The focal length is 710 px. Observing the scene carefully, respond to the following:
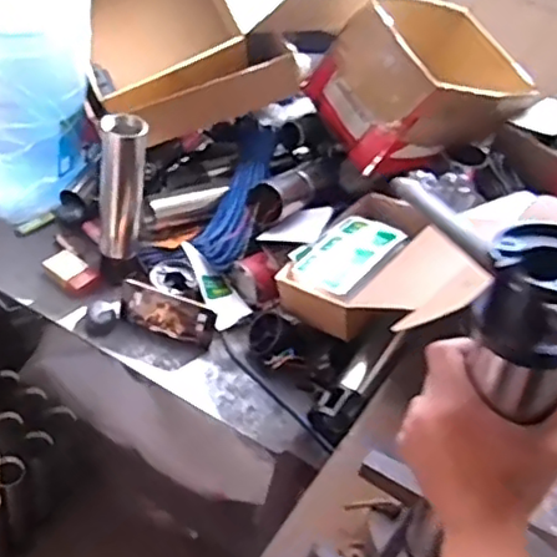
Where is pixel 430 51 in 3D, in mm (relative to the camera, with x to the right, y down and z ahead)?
(283, -436, 1474)

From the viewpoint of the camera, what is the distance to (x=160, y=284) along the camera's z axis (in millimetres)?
1146

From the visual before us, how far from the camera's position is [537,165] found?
4.636 feet

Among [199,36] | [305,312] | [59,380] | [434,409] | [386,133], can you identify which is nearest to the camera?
[434,409]

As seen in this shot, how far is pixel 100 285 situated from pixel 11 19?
0.465m

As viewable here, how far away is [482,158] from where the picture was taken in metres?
1.384

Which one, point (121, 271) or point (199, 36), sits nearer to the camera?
point (121, 271)

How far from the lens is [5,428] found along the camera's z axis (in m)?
1.342

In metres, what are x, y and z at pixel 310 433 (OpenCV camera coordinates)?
(0.044, 0.232, 1.071)

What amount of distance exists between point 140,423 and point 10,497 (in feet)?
0.973

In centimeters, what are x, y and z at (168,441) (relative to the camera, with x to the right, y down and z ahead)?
(-22.4, 33.2, 140.5)

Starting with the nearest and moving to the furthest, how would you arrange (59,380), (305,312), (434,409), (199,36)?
(434,409) < (305,312) < (59,380) < (199,36)

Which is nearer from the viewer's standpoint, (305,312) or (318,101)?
(305,312)

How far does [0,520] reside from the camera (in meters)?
1.315

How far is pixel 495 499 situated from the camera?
473 millimetres

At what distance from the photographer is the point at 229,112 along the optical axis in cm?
142.3

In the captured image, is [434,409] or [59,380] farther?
[59,380]

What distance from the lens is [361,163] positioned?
1.350 meters

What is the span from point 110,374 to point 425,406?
1036 mm

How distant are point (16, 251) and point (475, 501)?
100.7cm

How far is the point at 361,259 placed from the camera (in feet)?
3.904

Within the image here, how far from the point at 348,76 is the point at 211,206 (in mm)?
328

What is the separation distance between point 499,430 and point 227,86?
3.489ft
